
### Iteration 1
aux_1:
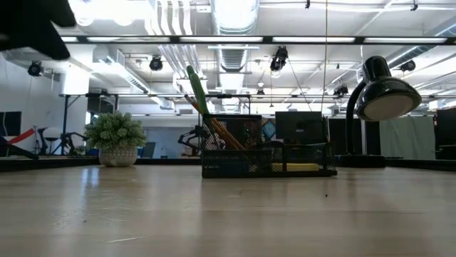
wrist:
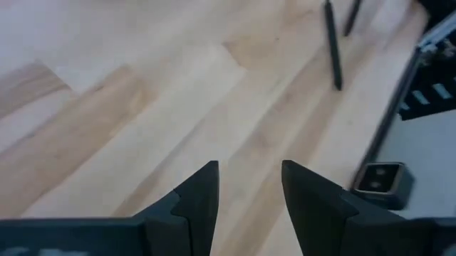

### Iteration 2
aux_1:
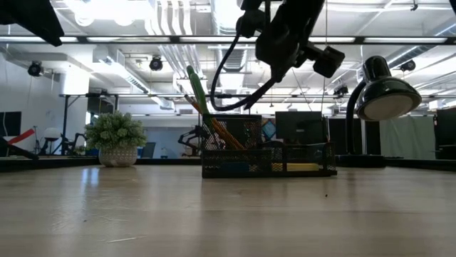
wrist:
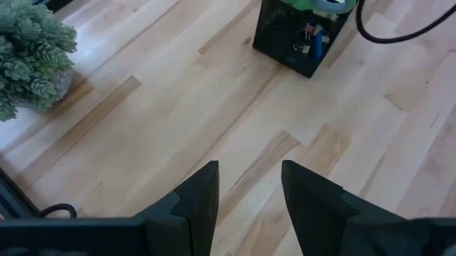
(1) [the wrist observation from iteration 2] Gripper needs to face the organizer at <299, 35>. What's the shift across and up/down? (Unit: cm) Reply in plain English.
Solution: The sideways and vertical offset from the gripper's axis to the organizer at <299, 35> is 9.9 cm to the right and 7.3 cm up.
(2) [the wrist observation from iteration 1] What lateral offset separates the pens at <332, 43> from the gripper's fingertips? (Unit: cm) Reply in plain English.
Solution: The arm's lateral step to align the jaws with the pens at <332, 43> is 13.4 cm to the right.
